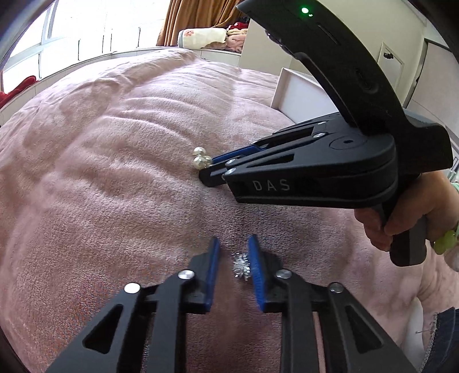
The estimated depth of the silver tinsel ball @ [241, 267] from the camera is 11.1 cm.
